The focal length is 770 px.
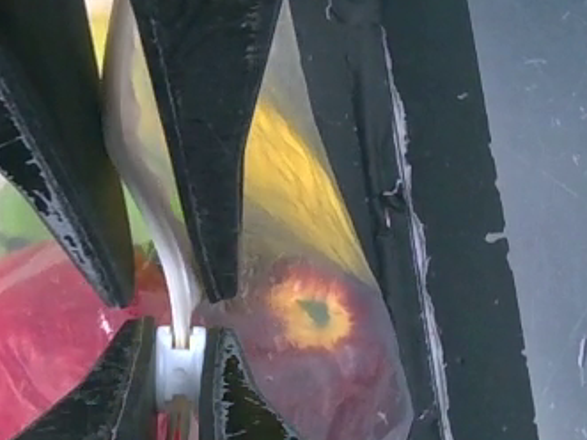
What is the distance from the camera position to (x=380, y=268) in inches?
15.78

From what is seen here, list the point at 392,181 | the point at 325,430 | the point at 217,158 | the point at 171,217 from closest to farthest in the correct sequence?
the point at 217,158, the point at 171,217, the point at 325,430, the point at 392,181

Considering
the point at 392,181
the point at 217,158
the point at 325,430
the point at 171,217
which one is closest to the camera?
the point at 217,158

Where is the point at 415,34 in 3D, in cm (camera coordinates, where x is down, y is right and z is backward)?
(-10.0, 6.5, -42.1)

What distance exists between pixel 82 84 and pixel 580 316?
0.354 metres

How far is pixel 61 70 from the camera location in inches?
4.59

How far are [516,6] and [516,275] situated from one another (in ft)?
0.492

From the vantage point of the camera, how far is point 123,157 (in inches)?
5.30

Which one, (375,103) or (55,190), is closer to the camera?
(55,190)

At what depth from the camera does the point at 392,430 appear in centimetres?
20.9

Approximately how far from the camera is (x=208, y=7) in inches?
3.54

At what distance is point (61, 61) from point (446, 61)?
0.333m

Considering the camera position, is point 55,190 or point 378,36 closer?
point 55,190

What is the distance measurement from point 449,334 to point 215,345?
291mm

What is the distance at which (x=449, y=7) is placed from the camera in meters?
0.428

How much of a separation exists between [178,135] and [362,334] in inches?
4.12

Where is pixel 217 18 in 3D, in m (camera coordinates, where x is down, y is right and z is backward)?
(-0.024, -0.009, -0.092)

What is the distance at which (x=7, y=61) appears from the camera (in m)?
0.098

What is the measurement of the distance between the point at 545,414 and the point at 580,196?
117mm

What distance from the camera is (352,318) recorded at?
199mm

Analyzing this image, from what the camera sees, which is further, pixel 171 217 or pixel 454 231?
pixel 454 231

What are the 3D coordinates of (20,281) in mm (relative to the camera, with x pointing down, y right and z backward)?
(14, -61, -167)

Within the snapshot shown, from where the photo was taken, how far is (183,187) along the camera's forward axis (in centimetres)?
12.1
